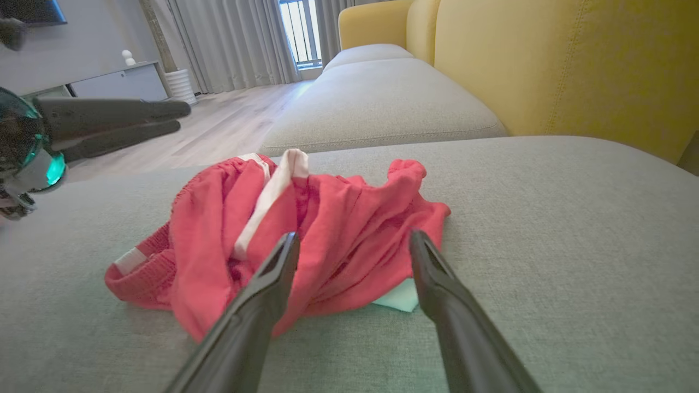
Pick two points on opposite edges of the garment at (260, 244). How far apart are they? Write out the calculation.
True size ≈ 22.0 cm
Edges: (114, 294), (417, 191)
Size in pixels = √((417 − 114)² + (294 − 191)²) = 320 px
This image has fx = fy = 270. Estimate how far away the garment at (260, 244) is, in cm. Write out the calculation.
Distance = focal length × true size / size in pixels = 270 × 22.0 / 320 = 18.6 cm
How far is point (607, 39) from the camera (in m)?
0.385
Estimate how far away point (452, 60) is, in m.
1.017
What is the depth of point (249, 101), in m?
2.766
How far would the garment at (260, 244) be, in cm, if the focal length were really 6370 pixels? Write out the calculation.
Distance = focal length × true size / size in pixels = 6370 × 22.0 / 320 = 437.9 cm
